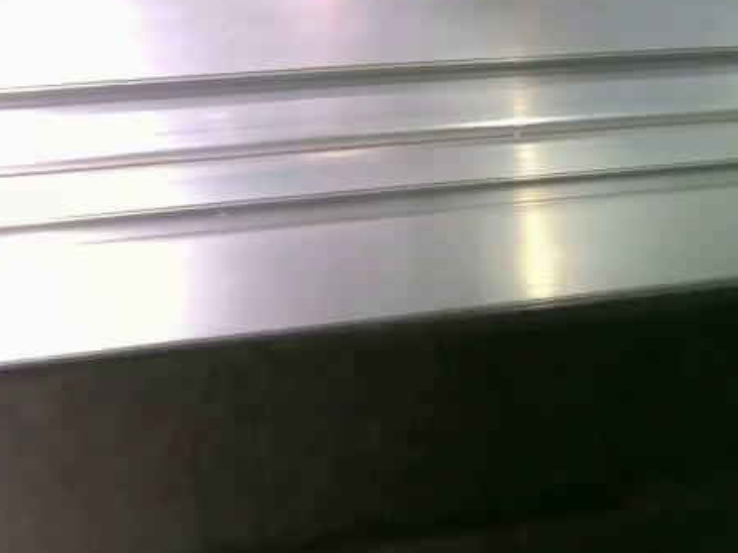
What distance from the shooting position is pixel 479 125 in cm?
20.9

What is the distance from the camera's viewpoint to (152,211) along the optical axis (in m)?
0.196

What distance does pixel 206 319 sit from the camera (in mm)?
190

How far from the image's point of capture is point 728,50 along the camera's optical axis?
22.1 cm

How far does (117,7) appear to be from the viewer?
0.207 metres

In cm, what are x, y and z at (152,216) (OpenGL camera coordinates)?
(-6.3, 1.7, -19.6)

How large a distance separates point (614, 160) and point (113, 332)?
15.9 centimetres

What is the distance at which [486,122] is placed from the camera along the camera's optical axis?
209 millimetres

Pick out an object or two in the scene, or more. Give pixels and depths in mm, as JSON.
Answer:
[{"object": "ribbed table", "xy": [376, 148], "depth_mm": 205}]

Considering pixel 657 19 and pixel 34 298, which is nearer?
pixel 34 298

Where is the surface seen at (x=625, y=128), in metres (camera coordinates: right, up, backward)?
(0.083, 0.048, -0.211)

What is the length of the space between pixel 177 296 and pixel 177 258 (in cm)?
1.1

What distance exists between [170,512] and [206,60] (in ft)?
0.433

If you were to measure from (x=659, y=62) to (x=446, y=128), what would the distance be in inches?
3.12

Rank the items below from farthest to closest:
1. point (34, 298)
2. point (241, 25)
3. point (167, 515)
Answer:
point (241, 25)
point (34, 298)
point (167, 515)

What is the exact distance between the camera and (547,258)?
7.69 inches

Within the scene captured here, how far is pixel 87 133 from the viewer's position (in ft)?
0.653

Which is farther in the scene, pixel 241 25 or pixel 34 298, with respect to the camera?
pixel 241 25
